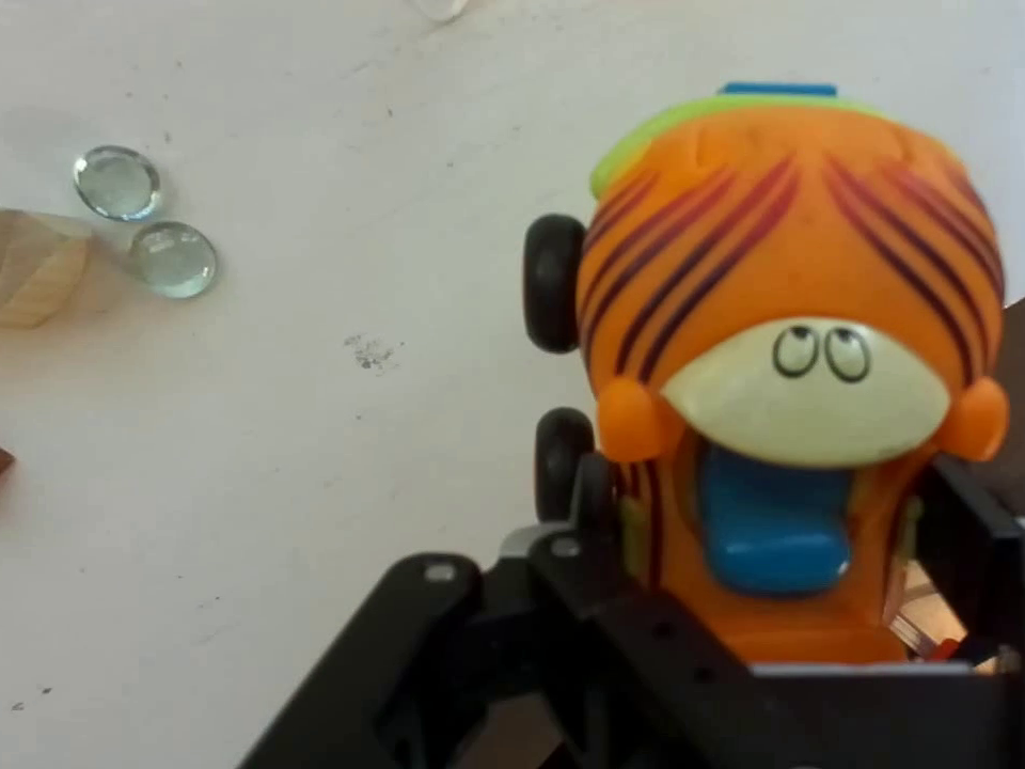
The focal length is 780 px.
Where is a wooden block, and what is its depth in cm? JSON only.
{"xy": [12, 254], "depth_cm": 18.5}
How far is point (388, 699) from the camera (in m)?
0.089
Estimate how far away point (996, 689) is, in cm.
9.4
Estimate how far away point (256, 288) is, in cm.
22.1
